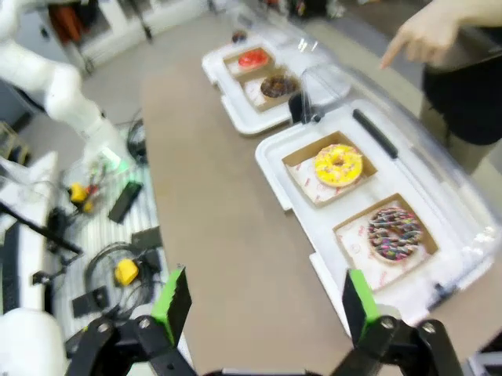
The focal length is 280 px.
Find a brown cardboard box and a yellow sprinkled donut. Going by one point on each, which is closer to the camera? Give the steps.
Brown cardboard box: pixel (396, 270), depth ≈ 41.6 cm
Yellow sprinkled donut: pixel (339, 162), depth ≈ 54.1 cm
Depths: 41.6 < 54.1
Answer: brown cardboard box
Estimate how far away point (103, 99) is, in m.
2.848
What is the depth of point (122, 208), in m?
0.822
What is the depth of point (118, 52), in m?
3.658
